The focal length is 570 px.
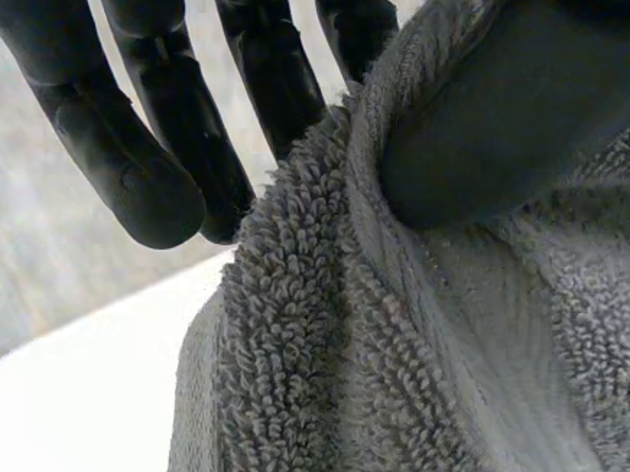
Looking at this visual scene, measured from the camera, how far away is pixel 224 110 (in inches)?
25.10

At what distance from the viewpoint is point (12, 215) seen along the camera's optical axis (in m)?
0.604

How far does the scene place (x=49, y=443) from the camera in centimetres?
46.2

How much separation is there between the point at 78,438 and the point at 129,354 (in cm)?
10.6

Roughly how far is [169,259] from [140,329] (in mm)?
111

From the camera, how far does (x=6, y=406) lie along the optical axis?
53.6 cm

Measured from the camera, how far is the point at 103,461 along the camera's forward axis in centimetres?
41.8

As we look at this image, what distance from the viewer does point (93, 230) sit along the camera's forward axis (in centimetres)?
63.4

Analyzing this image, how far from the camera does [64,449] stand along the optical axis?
1.468 feet

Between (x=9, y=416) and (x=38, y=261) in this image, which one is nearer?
(x=9, y=416)

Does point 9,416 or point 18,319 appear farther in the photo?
point 18,319

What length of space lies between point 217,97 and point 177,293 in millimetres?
222

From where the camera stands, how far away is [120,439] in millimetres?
434

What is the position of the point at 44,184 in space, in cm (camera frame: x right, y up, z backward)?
(-28.7, 5.5, -60.3)

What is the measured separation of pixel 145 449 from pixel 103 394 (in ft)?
0.345

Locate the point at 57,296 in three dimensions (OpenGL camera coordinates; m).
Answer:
(-0.292, -0.069, -0.643)

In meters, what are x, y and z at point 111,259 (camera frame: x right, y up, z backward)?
(-0.232, -0.027, -0.650)

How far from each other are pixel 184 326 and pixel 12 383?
189 mm

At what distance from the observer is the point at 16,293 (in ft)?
2.063

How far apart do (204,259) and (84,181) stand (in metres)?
0.160
